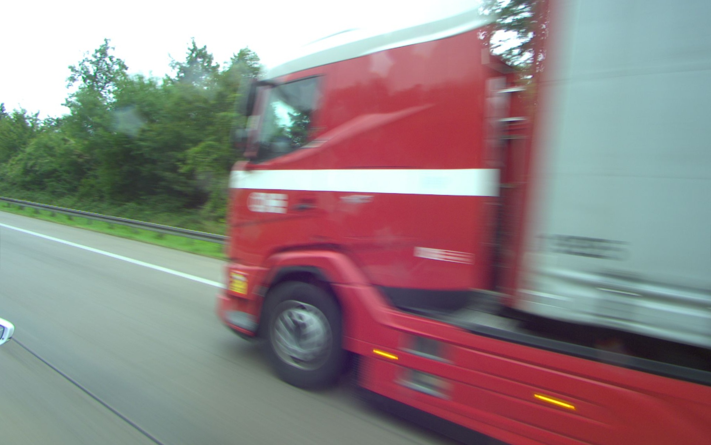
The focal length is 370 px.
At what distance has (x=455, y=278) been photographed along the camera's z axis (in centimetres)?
275

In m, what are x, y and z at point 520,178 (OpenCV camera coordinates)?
(1.15, -0.36, 2.57)

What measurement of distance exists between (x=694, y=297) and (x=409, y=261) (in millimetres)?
1717

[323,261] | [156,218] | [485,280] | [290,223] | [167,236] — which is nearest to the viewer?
[485,280]

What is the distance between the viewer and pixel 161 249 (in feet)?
43.1

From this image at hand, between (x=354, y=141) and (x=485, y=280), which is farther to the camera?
(x=354, y=141)

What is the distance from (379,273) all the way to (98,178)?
3333 cm

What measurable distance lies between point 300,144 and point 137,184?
28.7 meters

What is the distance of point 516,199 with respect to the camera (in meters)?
2.58

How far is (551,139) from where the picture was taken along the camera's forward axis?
244cm

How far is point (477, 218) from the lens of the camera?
2.70 meters

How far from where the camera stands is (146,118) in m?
23.5

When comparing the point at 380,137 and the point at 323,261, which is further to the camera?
the point at 323,261

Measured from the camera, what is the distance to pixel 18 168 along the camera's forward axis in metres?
30.9

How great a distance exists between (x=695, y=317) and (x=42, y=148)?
133 ft

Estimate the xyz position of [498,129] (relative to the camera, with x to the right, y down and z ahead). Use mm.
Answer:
(1032, -722, 2661)

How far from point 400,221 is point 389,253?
0.29 m

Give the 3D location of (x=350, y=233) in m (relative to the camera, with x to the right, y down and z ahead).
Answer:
(-0.06, 0.01, 3.24)

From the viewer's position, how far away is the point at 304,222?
3.50m

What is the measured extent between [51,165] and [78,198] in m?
5.70

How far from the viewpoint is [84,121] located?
2384 cm

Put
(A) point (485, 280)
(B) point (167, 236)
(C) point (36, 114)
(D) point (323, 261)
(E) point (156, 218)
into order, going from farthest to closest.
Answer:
1. (C) point (36, 114)
2. (E) point (156, 218)
3. (B) point (167, 236)
4. (D) point (323, 261)
5. (A) point (485, 280)
